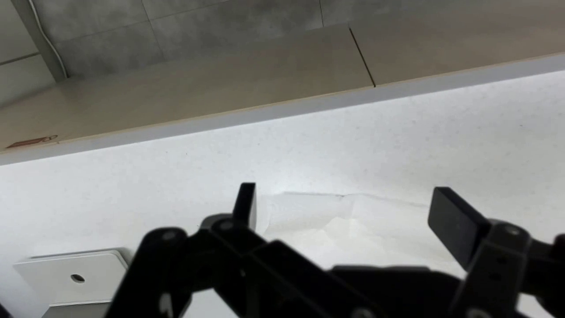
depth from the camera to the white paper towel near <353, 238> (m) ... 0.41
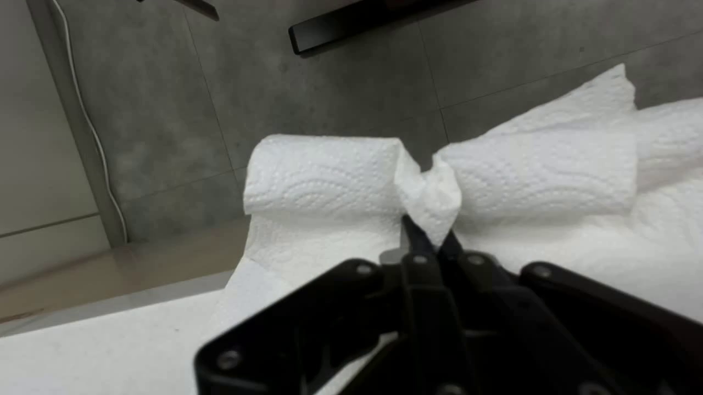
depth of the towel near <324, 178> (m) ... 0.16
